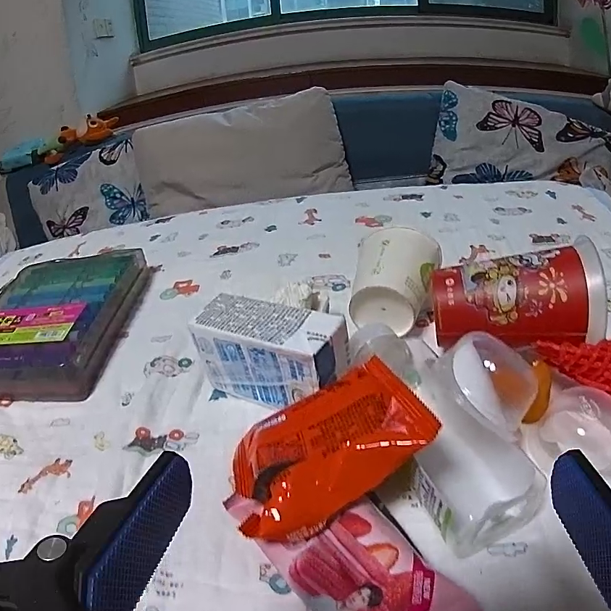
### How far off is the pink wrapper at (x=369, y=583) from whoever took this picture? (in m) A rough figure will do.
0.18 metres from the camera.

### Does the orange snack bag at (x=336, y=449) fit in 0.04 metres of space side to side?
no

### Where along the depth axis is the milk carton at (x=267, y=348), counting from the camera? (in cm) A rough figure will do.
Close to 27 centimetres.

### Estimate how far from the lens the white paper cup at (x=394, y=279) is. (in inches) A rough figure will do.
I'd estimate 13 inches.

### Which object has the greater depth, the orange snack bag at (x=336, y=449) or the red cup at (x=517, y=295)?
I'd go with the red cup.

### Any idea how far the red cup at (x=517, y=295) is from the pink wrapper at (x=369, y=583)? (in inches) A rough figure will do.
They're about 8 inches apart.

